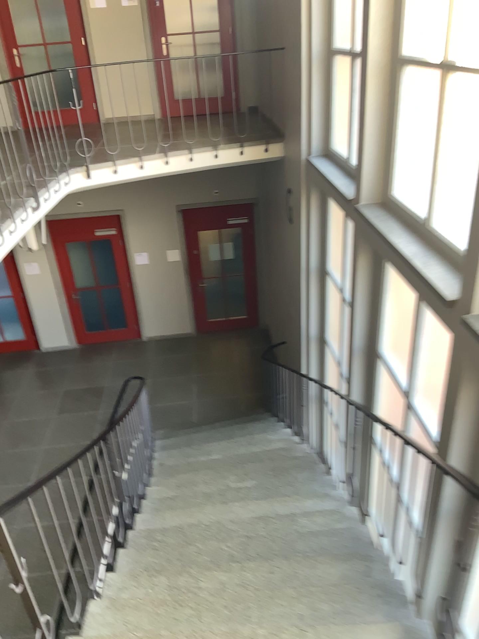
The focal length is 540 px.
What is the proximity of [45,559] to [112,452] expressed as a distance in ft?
3.89

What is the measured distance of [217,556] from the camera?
10.6ft

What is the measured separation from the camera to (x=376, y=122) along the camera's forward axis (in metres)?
3.44

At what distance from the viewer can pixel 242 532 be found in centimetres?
359

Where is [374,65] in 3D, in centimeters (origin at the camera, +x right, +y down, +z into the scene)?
(83, -156, 332)

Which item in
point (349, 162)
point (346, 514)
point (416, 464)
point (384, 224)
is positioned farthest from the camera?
point (349, 162)

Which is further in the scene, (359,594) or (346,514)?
(346,514)

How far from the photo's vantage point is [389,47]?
3.24 m

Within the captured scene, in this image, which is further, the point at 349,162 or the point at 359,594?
the point at 349,162

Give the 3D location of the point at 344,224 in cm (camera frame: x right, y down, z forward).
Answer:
(82, -73, 424)

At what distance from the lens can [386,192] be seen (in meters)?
3.62

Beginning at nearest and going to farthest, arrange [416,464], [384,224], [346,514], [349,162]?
[416,464] < [384,224] < [346,514] < [349,162]

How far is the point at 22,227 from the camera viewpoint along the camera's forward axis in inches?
165

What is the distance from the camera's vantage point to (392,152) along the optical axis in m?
3.56

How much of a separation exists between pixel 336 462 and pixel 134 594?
7.19ft

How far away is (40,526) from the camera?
2201mm

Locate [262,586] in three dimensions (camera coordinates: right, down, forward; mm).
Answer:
(114, 1432, 2857)

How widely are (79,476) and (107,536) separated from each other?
22.2 inches

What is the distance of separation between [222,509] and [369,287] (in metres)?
2.00

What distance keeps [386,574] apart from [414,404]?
1.07 m

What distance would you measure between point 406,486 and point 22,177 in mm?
3584

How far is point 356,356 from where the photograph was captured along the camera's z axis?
4367 mm

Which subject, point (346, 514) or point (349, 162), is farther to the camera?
point (349, 162)
